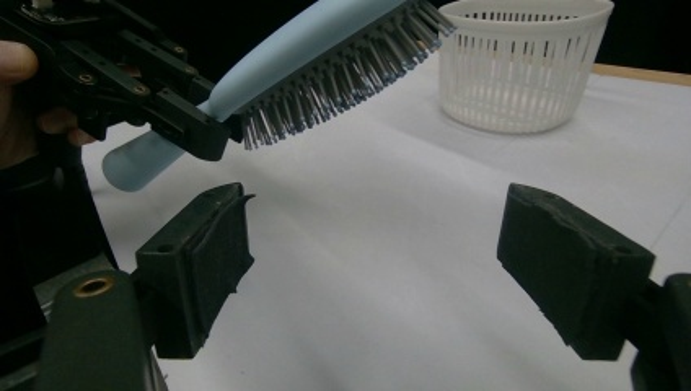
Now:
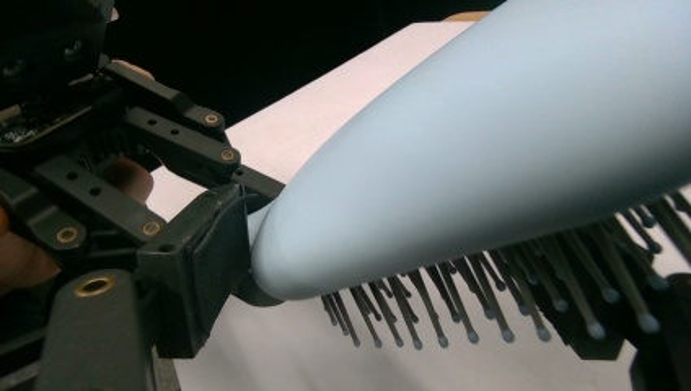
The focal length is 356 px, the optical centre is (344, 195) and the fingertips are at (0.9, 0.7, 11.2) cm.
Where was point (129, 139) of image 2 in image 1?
[118, 49]
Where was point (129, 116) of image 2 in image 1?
[122, 33]
